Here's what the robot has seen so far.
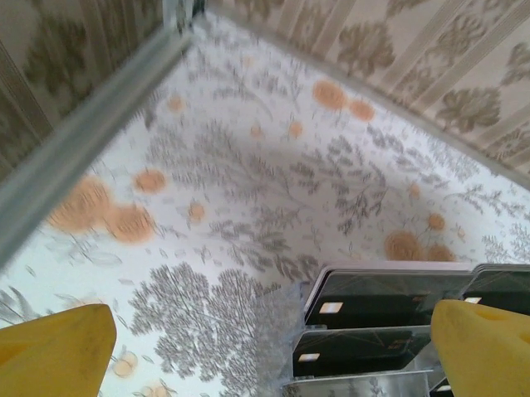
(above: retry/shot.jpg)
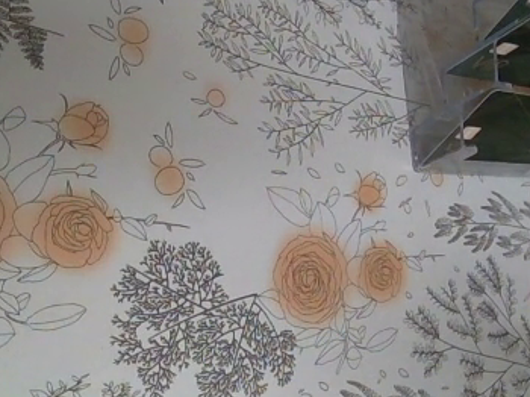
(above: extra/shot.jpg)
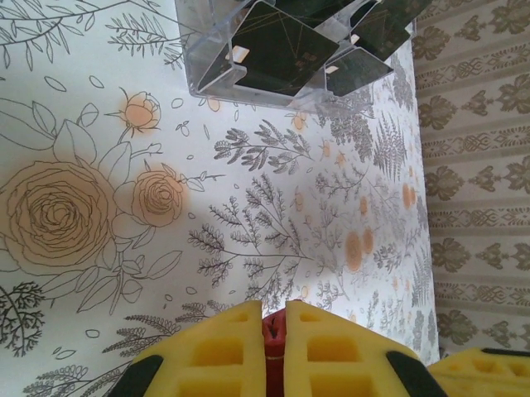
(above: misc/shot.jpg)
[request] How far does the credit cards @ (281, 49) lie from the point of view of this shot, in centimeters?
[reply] around 17cm
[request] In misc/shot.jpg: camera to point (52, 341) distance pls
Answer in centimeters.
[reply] around 11cm
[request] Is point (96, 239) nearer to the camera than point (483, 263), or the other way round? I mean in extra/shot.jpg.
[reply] point (96, 239)
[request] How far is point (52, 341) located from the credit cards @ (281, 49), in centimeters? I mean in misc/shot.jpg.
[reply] around 17cm
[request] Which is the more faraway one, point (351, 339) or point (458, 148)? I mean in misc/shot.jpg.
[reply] point (458, 148)
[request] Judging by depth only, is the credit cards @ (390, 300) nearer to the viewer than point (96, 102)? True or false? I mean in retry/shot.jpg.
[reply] true
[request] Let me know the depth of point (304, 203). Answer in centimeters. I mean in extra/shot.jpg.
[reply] around 27cm
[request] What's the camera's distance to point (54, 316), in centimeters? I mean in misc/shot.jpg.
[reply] around 11cm
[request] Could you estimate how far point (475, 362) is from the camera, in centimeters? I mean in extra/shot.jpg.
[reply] around 31cm
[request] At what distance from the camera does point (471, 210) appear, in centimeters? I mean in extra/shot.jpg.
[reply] around 33cm
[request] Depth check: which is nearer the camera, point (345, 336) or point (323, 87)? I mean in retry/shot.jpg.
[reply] point (345, 336)
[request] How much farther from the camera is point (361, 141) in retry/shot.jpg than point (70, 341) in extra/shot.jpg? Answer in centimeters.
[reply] 14cm
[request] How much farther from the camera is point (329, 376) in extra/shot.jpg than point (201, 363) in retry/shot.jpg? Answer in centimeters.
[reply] 4cm
